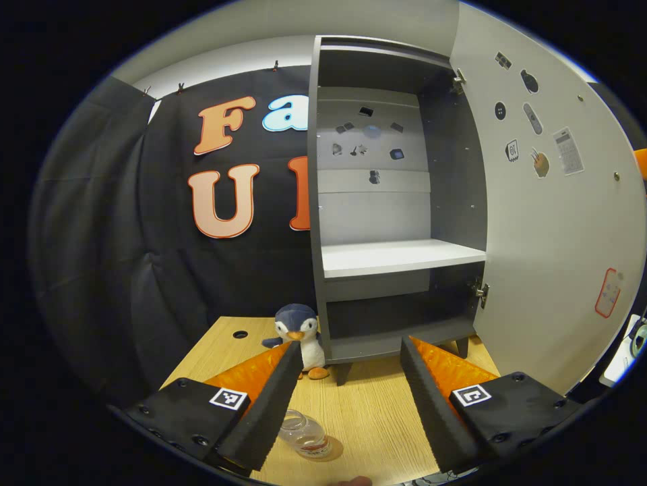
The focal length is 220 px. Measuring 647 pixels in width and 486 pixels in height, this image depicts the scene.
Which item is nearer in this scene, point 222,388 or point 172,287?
point 222,388

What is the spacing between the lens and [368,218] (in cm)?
61.9

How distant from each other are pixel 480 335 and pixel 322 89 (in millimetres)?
939

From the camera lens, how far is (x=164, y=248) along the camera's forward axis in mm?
772

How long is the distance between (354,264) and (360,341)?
210 mm

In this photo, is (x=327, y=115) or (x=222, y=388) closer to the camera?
(x=222, y=388)

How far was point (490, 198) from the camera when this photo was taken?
1.080 ft

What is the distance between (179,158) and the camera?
2.466 feet

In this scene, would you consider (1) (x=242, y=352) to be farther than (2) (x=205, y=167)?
No

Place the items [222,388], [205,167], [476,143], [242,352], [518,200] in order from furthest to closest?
[205,167] → [242,352] → [476,143] → [518,200] → [222,388]

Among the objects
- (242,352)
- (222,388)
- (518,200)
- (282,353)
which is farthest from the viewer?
(242,352)

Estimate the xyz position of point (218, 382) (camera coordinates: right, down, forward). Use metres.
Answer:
(-0.057, 0.080, 0.079)

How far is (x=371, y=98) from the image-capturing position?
578mm

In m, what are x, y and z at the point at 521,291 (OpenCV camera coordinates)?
(0.324, 0.091, 0.235)

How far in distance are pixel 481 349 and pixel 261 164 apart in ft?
3.419

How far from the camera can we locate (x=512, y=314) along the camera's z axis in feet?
0.812

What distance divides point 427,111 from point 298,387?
1.003m

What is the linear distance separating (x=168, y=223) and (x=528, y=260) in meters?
1.164

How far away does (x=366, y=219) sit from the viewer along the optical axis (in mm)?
620

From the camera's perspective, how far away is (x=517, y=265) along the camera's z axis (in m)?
0.251

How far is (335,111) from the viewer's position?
1.926ft

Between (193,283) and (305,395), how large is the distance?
2.503 ft

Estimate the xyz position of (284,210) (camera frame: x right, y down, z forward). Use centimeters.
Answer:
(-14.7, -13.6, 79.5)
